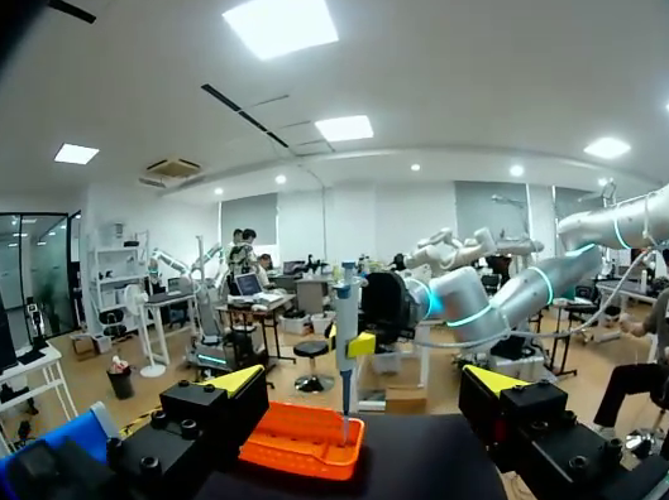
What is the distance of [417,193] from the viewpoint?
15.928ft

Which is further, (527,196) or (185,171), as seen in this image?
(527,196)

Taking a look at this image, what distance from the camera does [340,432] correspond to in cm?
50.2

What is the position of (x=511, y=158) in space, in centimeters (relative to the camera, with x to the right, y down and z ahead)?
(266.4, -148.9, 330.9)

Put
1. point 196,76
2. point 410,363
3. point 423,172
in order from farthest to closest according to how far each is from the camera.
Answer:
1. point 423,172
2. point 410,363
3. point 196,76

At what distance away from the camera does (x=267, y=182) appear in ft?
15.359

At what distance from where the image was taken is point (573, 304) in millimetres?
1502

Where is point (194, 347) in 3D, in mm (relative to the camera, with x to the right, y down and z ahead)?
(-1640, 1075, 2633)

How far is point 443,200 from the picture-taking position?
4744 mm

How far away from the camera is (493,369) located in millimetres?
1638

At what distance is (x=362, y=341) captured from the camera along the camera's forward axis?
325mm

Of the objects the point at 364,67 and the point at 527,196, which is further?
the point at 527,196

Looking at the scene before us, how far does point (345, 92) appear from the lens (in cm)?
218.8

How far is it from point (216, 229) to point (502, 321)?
20.779ft

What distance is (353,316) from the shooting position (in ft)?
1.069

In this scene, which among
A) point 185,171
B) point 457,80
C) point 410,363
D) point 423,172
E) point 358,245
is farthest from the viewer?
point 358,245

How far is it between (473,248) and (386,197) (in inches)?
144.45

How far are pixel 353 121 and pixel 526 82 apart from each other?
1855mm

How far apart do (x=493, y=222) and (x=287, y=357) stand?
4.468 metres

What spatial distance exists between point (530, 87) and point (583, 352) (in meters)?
2.856

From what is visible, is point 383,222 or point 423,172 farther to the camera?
point 383,222

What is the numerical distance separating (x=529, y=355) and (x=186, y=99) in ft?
11.926

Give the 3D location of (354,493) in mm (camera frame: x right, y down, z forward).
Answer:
(23, 439, 336)
